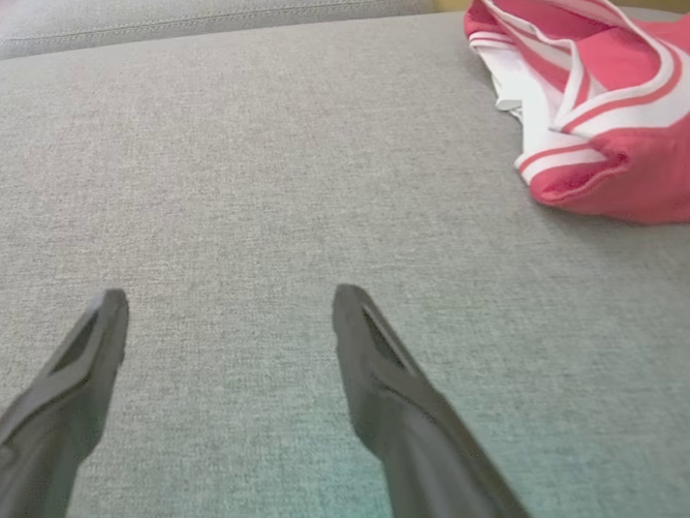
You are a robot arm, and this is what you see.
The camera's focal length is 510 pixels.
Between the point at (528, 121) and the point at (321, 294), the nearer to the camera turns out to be the point at (321, 294).
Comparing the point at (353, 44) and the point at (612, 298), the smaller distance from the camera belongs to the point at (612, 298).
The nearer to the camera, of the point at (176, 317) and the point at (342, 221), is the point at (176, 317).
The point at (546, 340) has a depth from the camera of 17.3 cm.
